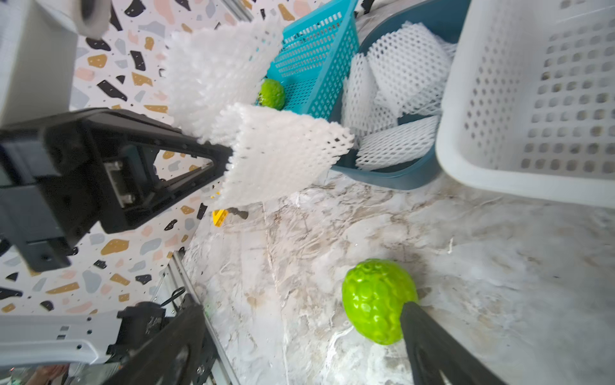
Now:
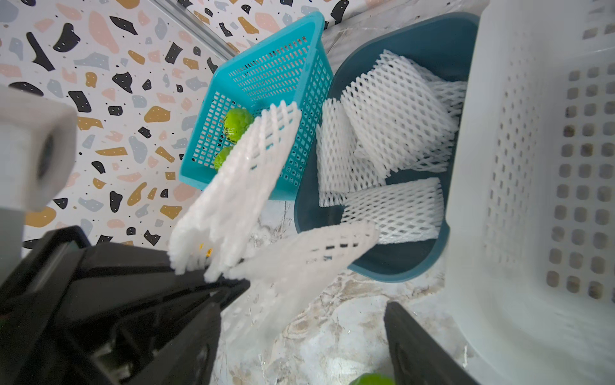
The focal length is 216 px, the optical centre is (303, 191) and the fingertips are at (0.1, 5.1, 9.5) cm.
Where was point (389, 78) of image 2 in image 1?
[407, 36]
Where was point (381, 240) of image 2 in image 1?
[390, 160]
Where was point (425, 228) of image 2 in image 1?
[425, 142]
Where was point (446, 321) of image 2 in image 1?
[437, 224]
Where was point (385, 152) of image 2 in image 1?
[399, 92]
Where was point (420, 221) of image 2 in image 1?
[422, 139]
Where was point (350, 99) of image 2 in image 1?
[375, 54]
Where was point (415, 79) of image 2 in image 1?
[428, 38]
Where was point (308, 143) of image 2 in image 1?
[336, 93]
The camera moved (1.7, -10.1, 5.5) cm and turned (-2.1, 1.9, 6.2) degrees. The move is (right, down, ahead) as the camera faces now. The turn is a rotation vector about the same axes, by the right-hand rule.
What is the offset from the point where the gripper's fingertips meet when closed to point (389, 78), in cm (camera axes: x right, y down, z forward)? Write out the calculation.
Match in image 1: (407, 36)
Lens distortion: small, but non-square pixels can throw off triangulation
Estimated depth ≈ 22.2 cm
Right of the camera ≈ 8.9 cm
Down from the camera ≈ -10.8 cm
Offset = (right, down, depth) − fingertips = (8.9, -10.8, 22.2) − (0.1, 5.1, 9.5) = (8.8, -15.9, 12.7) cm
Is that point where the fingertips would close? no
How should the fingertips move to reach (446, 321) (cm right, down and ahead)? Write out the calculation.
Match in image 1: (437, 224)
Lens distortion: small
Without the rotation = (437, 224) rotated by (2.1, -1.9, -6.2) degrees = (429, 201)
Shift in y = 201 − 321 = -120 px
Pixels from centre = 201 − 191 = 10 px
Depth = (focal length × move down − pixels from centre × move ahead) / shift = (216 × (-10.1) − 10 × 5.5) / (-120) = (-2181.6 − 55) / (-120) = -2236.6 / (-120) = 18.6 cm
Right of the camera ≈ 12.3 cm
Down from the camera ≈ 10.5 cm
Offset = (right, down, depth) − fingertips = (12.3, 10.5, 18.6) − (0.1, 5.1, 9.5) = (12.2, 5.4, 9.1) cm
Is that point where the fingertips would close? no
